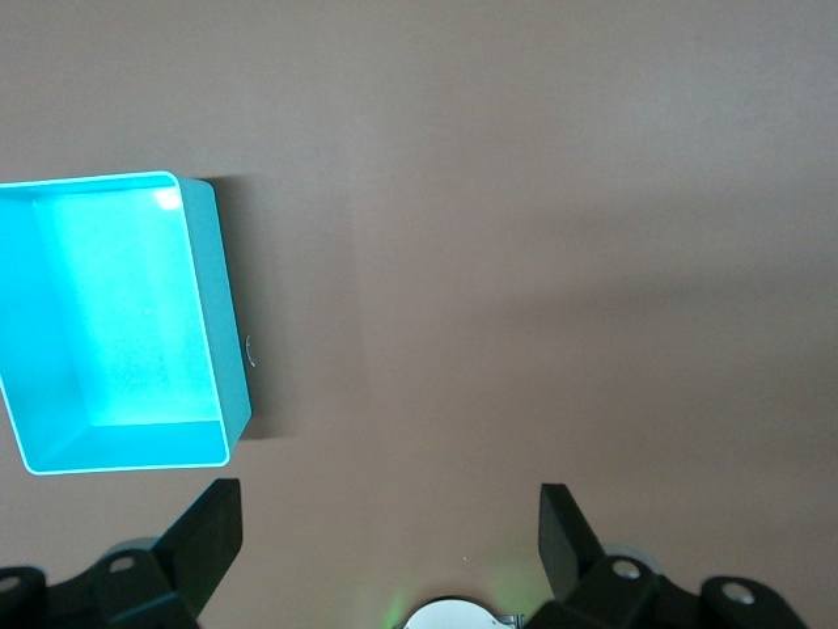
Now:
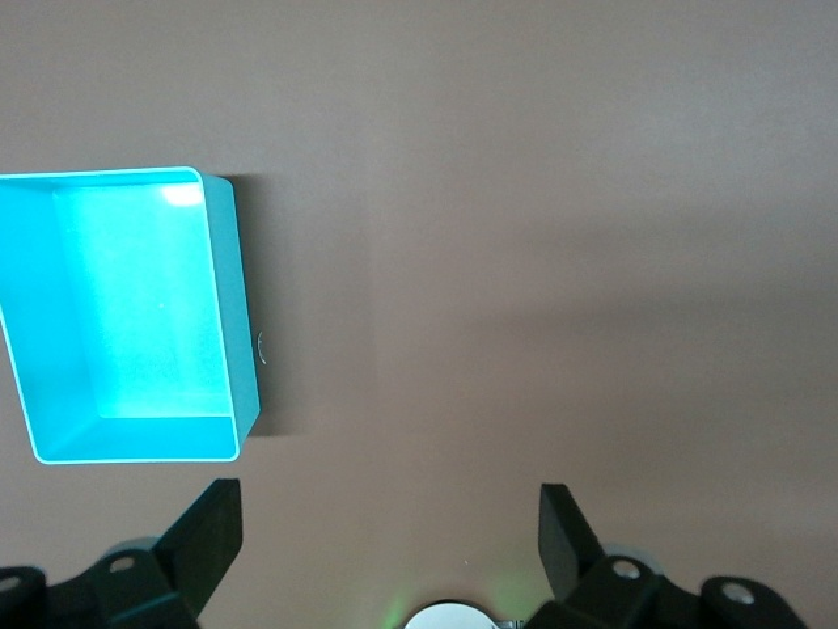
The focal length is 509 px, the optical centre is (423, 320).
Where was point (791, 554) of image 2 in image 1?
[792, 541]
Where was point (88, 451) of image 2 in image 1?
[79, 460]
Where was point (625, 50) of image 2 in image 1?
[606, 35]
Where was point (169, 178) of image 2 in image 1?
[147, 183]
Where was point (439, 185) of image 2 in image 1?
[422, 180]
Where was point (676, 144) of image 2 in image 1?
[661, 130]
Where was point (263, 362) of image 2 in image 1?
[253, 365]
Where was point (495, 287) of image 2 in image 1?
[483, 281]
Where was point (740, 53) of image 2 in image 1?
[723, 33]
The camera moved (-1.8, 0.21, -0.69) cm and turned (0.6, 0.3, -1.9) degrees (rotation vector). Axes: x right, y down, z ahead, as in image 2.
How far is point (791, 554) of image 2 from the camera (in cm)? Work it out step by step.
In image 1: (792, 541)
Lens distortion: small
With the camera's turn undone = (792, 541) rotated by (-0.6, -0.3, 1.9) degrees = (782, 559)
Disparity in x = 782 − 791 = -9 px, too small to triangulate
Depth by eye ≈ 69.5 cm
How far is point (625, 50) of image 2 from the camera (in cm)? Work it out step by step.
In image 1: (606, 35)
Lens distortion: small
With the camera's turn undone = (606, 35) rotated by (-0.6, -0.3, 1.9) degrees = (611, 49)
Disparity in x = 611 − 625 = -14 px
Pixels from centre = 611 − 423 = 188 px
Depth = (focal length × move right − pixels from centre × move ahead) ÷ disparity = (509 × (-1.8) − 188 × (-0.69)) ÷ (-14) = (-916.2 − (-129.72)) ÷ (-14) = -786.48 ÷ (-14) = 56.2 cm
